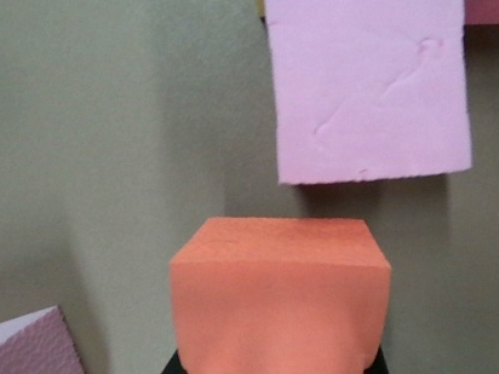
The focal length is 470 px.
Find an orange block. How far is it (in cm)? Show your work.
Location: (280, 299)
Edges: (179, 341), (380, 343)
Span in pixels = sqrt((380 - 179)^2 + (343 - 341)^2) = 201 px
Physical span ≈ 5.5 cm
Depth = focal length * physical span / span in pixels = 470 * 5.5 / 201 = 12.9 cm
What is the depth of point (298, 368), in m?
0.130
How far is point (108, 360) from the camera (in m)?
0.212
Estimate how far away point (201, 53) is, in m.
0.196
